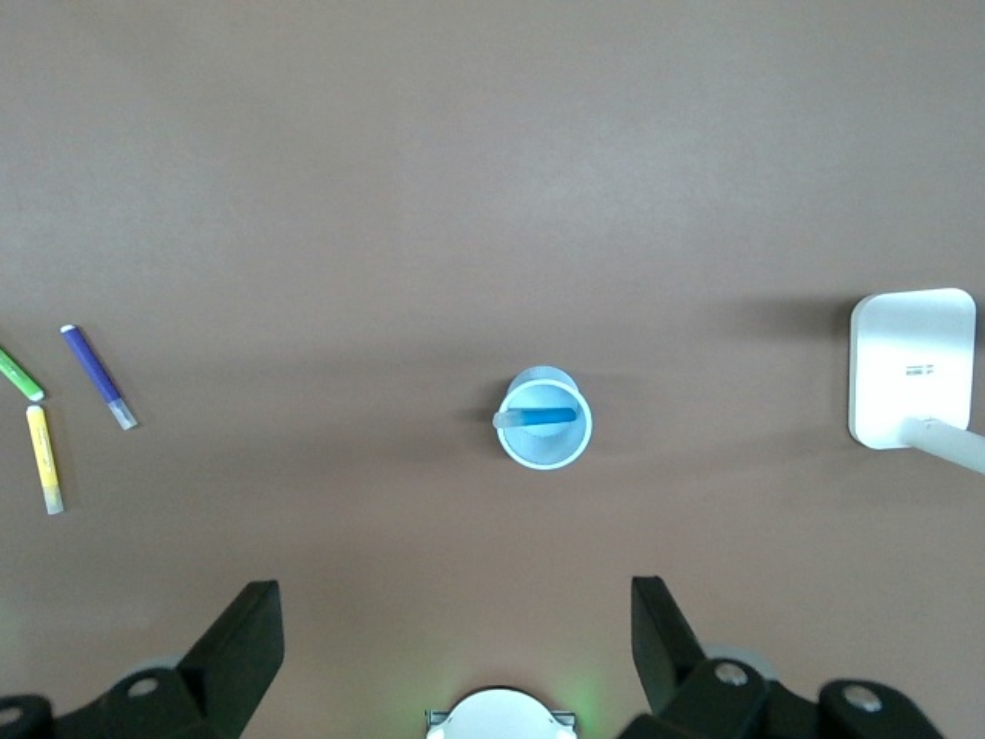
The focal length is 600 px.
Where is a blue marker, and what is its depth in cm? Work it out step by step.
Position in the image: (73, 337)
Edge pixels: (65, 324), (131, 427)
Size in pixels = sqrt((131 - 65)^2 + (427 - 324)^2) = 122 px
Physical size: about 13.4 cm
Depth = focal length * physical size / size in pixels = 600 * 13.4 / 122 = 65.9 cm
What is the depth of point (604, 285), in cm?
63.7
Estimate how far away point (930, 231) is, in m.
0.610
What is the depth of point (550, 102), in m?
0.604
